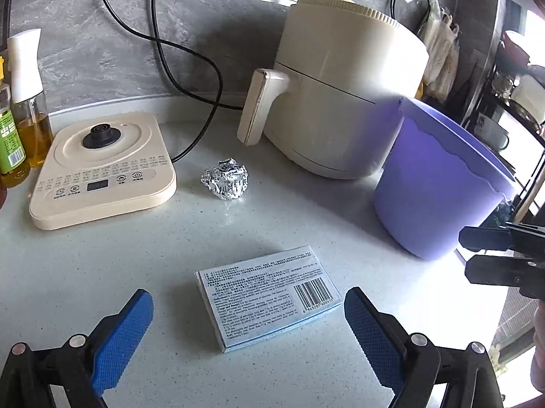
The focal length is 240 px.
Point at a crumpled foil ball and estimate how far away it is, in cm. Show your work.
Position in the image: (225, 178)
Edges: (213, 194), (238, 163)
Apparent size = √((238 − 213)² + (194 − 163)²) = 40 px
True size ≈ 4.3 cm
Distance = focal length × true size / apparent size = 240 × 4.3 / 40 = 25.8 cm
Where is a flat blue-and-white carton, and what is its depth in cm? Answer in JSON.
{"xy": [266, 295], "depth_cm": 17.3}
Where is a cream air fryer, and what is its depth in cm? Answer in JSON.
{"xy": [346, 89], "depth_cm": 24.0}
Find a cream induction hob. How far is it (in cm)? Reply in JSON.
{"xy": [102, 171], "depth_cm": 23.1}
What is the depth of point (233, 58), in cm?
35.9
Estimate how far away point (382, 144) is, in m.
0.301
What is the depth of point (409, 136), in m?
0.217
